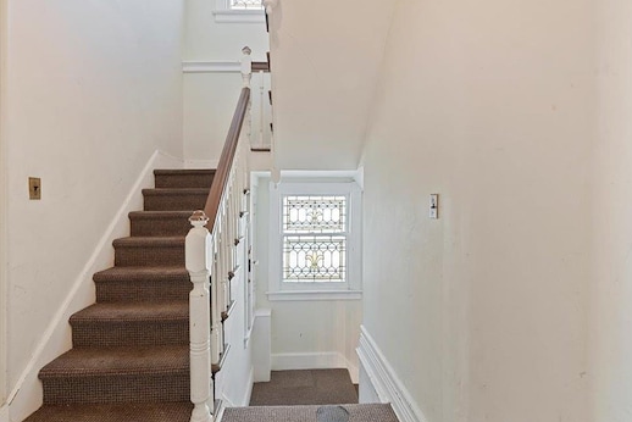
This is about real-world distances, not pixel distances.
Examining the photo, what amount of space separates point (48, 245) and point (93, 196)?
560mm

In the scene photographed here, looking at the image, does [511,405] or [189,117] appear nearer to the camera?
[511,405]

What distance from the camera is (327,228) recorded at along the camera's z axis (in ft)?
15.0

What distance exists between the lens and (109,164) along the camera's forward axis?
100.0 inches

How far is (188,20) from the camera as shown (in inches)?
165

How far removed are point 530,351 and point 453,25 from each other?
3.65ft

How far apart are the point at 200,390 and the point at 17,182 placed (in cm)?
121

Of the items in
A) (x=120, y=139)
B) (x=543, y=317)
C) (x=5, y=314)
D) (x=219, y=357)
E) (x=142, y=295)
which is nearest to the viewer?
(x=543, y=317)

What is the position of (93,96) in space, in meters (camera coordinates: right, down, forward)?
(-1.40, -0.72, 2.32)

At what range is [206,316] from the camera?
5.05 feet

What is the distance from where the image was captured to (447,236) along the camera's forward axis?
1.43 metres

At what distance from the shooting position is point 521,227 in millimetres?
1007

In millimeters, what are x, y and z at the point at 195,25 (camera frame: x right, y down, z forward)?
(-1354, -2081, 4209)

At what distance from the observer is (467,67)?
4.24 ft

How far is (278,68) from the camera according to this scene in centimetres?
242

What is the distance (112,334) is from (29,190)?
866 millimetres

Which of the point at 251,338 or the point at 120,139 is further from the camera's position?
the point at 251,338

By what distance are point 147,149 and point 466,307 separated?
2891 millimetres

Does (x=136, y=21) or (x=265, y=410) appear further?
(x=136, y=21)

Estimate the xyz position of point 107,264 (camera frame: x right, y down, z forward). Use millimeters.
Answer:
(-1393, 356, 2442)

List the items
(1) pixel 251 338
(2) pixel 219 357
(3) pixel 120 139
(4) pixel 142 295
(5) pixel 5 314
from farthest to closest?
(1) pixel 251 338, (3) pixel 120 139, (4) pixel 142 295, (2) pixel 219 357, (5) pixel 5 314

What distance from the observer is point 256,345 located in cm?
420

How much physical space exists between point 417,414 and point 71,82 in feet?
8.15
